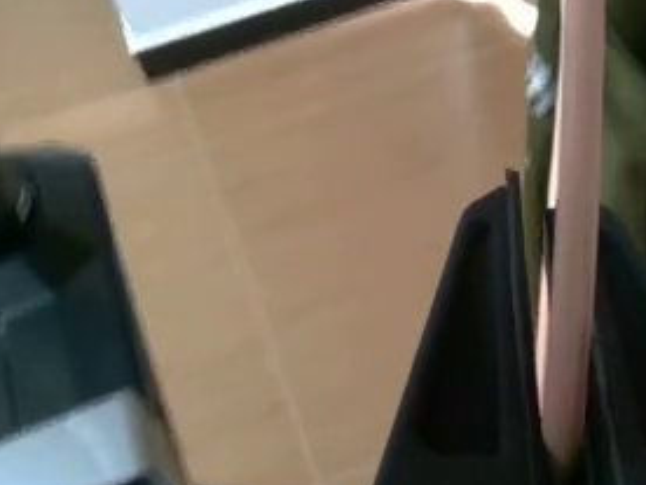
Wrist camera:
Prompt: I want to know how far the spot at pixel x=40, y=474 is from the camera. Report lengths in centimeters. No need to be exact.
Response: 40

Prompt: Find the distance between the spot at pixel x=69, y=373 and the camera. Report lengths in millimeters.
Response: 442

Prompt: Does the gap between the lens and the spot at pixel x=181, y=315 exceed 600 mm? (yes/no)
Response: yes

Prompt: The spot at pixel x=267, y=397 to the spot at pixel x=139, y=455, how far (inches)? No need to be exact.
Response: 35

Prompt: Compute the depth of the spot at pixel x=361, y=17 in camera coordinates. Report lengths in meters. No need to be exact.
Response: 1.82

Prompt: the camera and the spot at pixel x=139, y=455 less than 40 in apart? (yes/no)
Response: yes

